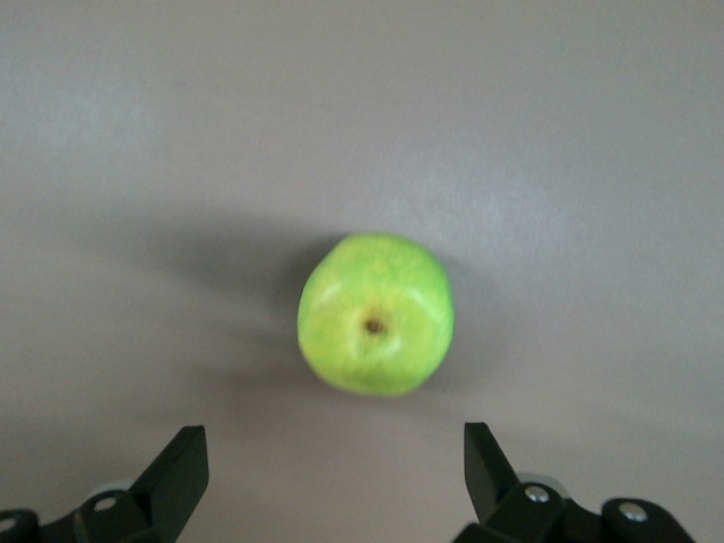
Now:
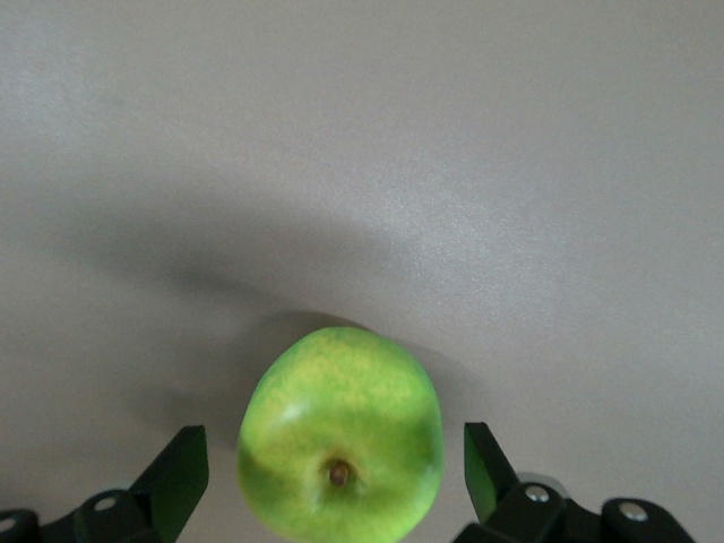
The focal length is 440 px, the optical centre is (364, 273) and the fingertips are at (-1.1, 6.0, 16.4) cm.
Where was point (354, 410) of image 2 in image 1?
[380, 274]
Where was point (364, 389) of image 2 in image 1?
[386, 260]
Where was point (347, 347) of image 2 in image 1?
[372, 237]
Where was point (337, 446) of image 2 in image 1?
[370, 301]
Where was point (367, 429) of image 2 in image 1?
[390, 286]
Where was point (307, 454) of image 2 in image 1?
[348, 310]
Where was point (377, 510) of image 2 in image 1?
[404, 349]
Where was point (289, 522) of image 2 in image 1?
[341, 364]
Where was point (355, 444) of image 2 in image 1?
[384, 298]
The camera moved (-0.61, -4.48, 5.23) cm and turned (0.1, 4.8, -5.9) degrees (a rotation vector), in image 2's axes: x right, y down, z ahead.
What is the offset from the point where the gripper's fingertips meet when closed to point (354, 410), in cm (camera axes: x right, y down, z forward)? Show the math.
Match in image 1: (380, 274)
Lens distortion: small
With the camera's turn undone = (380, 274) rotated by (-0.1, -4.8, 5.9) degrees = (343, 275)
Disparity in y = 275 − 410 = -135 px
Pixels from centre = 275 − 273 = 2 px
Depth = (focal length × move down − pixels from centre × move ahead) / disparity = (440 × (-4.48) − 2 × 5.23) / (-135) = (-1971.2 − 10.46) / (-135) = -1981.66 / (-135) = 14.7 cm
Right of the camera = (x − centre x) × depth / focal length = (354 − 364) × 14.7 / 440 = -0.3 cm
Down from the camera = (y − centre y) × depth / focal length = (410 − 273) × 14.7 / 440 = 4.6 cm
Offset = (right, down, depth) − fingertips = (-0.3, 4.6, 14.7) − (-1.1, 6.0, 16.4) = (0.8, -1.4, -1.7) cm
Between the fingers? maybe
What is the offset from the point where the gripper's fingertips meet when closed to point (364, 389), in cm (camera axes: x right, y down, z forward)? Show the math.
Match in image 1: (386, 260)
Lens distortion: small
With the camera's turn undone = (386, 260) rotated by (-0.1, -4.8, 5.9) degrees = (350, 261)
Disparity in y = 261 − 389 = -128 px
Pixels from centre = 261 − 273 = -12 px
Depth = (focal length × move down − pixels from centre × move ahead) / disparity = (440 × (-4.48) − (-12) × 5.23) / (-128) = (-1971.2 − (-62.76)) / (-128) = -1908.44 / (-128) = 14.9 cm
Right of the camera = (x − centre x) × depth / focal length = (364 − 364) × 14.9 / 440 = 0.0 cm
Down from the camera = (y − centre y) × depth / focal length = (389 − 273) × 14.9 / 440 = 3.9 cm
Offset = (right, down, depth) − fingertips = (0.0, 3.9, 14.9) − (-1.1, 6.0, 16.4) = (1.1, -2.1, -1.5) cm
Between the fingers? no
